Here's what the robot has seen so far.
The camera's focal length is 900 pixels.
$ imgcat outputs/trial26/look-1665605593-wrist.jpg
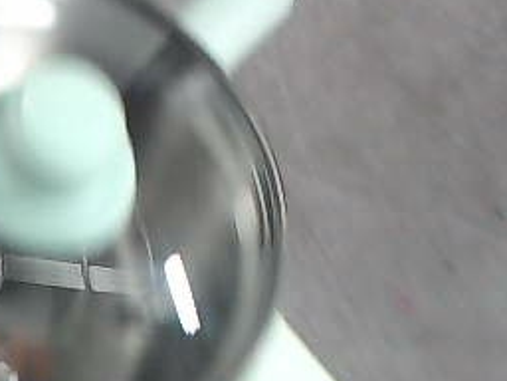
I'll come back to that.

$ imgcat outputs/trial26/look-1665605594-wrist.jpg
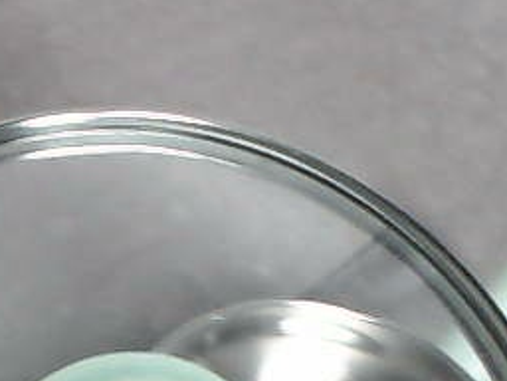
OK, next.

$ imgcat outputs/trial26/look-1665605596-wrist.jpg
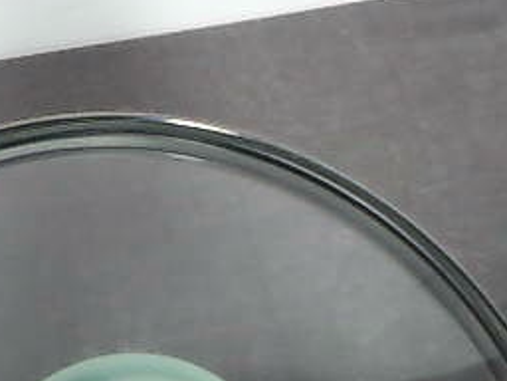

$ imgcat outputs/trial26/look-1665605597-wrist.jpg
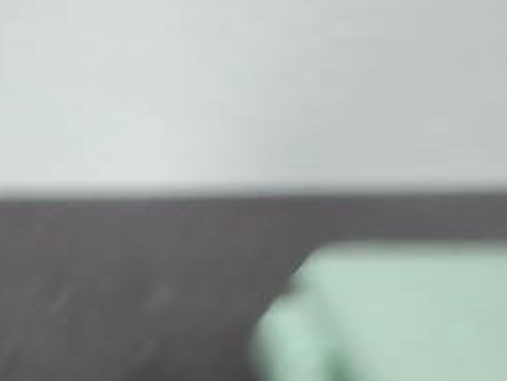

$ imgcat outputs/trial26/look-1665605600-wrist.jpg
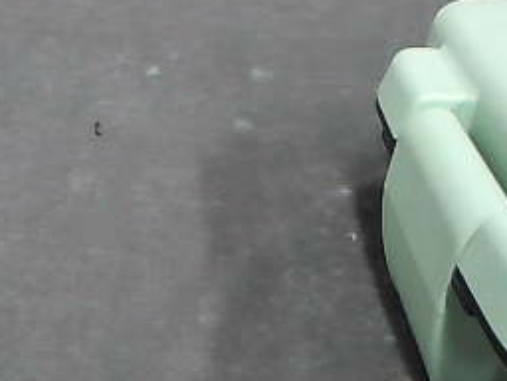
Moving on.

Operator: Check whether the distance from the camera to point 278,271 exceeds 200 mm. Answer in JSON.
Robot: {"result": true}
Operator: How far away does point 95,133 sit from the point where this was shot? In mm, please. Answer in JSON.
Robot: {"result_mm": 456}
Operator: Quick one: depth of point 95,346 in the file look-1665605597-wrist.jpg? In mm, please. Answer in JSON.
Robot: {"result_mm": 514}
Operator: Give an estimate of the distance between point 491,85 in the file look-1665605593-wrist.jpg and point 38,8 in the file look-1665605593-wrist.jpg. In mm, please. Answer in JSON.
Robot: {"result_mm": 354}
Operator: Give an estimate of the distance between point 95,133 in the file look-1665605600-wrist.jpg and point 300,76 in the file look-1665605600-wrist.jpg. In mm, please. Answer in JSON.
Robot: {"result_mm": 142}
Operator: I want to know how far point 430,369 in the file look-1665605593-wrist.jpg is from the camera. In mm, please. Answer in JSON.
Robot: {"result_mm": 460}
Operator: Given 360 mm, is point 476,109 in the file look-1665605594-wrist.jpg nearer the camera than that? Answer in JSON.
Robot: {"result": false}
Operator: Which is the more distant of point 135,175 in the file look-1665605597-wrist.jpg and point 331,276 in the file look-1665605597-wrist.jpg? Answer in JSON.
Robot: {"result": "point 135,175 in the file look-1665605597-wrist.jpg"}
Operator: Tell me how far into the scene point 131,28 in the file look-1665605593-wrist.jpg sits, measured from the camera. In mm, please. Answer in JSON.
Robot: {"result_mm": 290}
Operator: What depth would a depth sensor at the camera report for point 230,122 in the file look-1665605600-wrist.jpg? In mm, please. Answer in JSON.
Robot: {"result_mm": 481}
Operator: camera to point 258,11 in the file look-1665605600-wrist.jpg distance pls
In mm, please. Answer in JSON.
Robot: {"result_mm": 635}
